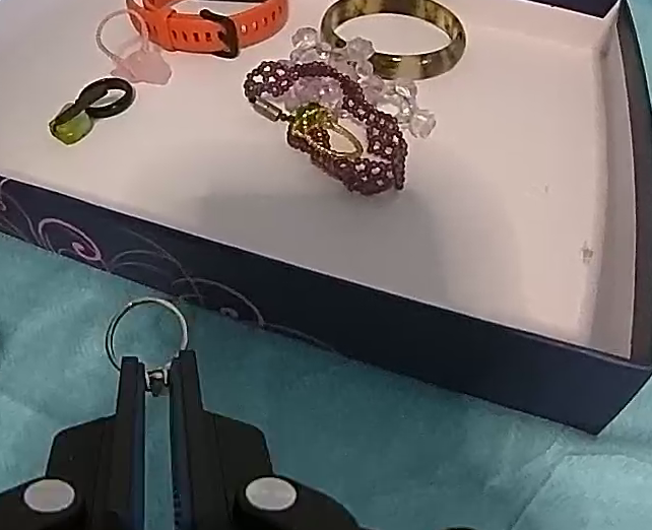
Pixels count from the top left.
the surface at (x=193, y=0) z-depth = 28 cm
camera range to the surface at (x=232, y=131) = 22 cm
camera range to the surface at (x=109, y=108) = 22 cm
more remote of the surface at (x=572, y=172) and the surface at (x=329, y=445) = the surface at (x=572, y=172)
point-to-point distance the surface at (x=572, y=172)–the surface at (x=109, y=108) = 17 cm
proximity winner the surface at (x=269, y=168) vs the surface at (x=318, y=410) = the surface at (x=318, y=410)
